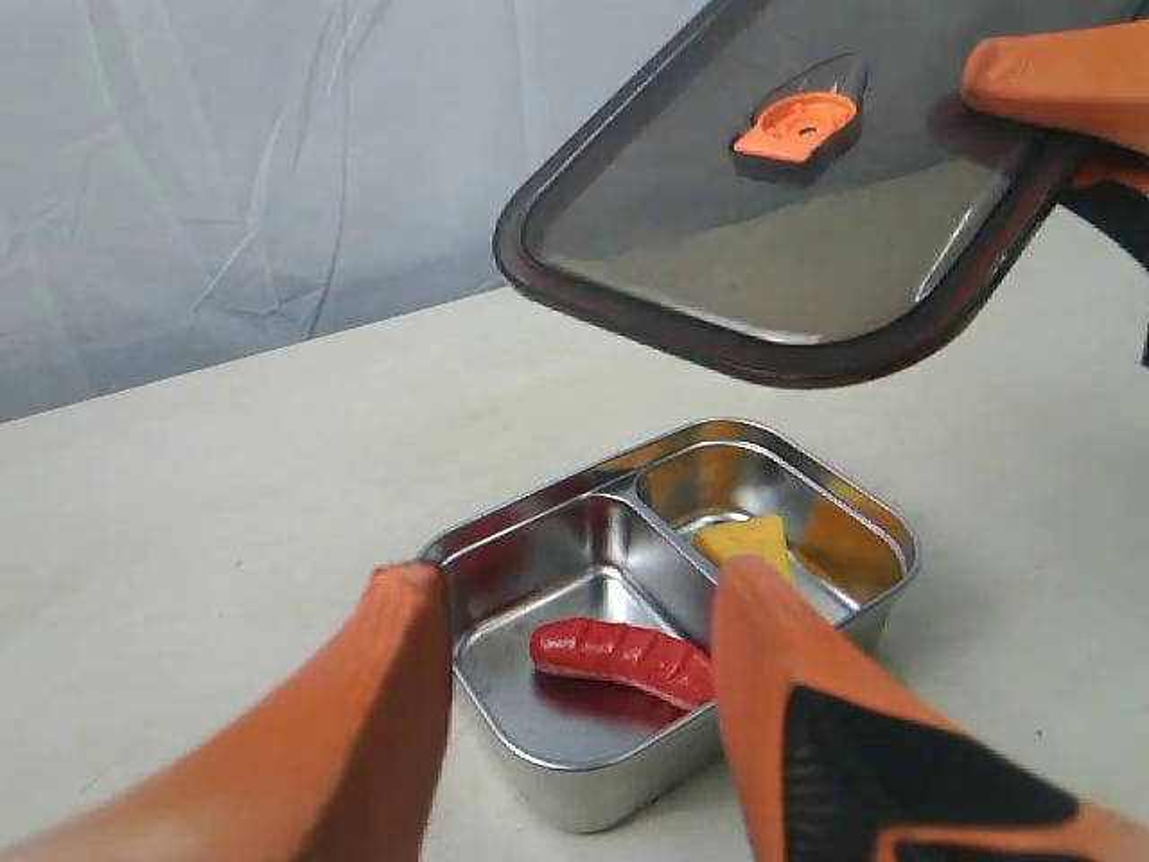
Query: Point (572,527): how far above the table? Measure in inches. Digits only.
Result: 1.4
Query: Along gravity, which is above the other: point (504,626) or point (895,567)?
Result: point (895,567)
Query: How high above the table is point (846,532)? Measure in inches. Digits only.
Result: 1.5
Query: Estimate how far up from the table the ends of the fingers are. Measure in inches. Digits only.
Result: 10.5
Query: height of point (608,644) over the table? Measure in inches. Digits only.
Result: 1.1
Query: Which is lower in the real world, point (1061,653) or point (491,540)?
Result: point (1061,653)
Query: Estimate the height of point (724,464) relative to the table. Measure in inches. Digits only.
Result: 1.6
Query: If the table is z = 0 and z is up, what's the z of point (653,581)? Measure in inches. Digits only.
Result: 0.7
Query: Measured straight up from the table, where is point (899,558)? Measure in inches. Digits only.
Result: 2.1
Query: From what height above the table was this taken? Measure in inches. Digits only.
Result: 14.1
